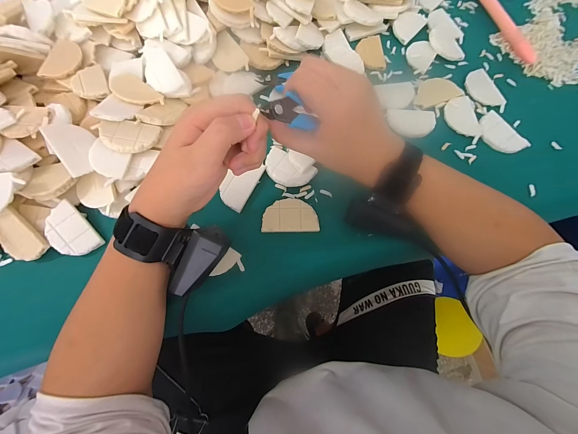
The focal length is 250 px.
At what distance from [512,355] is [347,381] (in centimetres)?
18.2

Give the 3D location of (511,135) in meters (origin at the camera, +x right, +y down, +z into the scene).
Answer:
(0.312, -0.114, 0.352)

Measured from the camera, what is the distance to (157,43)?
0.35m

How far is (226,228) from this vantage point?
11.97 inches

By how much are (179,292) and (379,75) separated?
412 millimetres

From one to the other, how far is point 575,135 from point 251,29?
1.582ft

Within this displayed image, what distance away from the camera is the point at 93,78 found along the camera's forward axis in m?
0.34

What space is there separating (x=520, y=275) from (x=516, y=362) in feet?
0.27

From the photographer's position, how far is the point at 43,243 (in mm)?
281

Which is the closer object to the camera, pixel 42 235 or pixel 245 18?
pixel 42 235

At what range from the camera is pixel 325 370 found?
0.36 meters

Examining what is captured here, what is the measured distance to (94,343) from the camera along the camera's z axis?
213mm

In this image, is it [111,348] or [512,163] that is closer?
[111,348]

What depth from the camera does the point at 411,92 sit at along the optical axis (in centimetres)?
37.0

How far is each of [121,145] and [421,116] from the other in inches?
15.84

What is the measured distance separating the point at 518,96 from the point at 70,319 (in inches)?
24.63

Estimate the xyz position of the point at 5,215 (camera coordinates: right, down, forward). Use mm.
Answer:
(-316, -2, 281)

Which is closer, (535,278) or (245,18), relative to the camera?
(535,278)

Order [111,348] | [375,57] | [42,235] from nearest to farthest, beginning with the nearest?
[111,348] → [42,235] → [375,57]

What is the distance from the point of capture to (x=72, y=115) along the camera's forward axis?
314 millimetres

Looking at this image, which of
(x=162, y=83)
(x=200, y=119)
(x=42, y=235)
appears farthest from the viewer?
(x=162, y=83)

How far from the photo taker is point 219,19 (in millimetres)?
359

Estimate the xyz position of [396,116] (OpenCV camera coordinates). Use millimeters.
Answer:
(155, -145, 361)
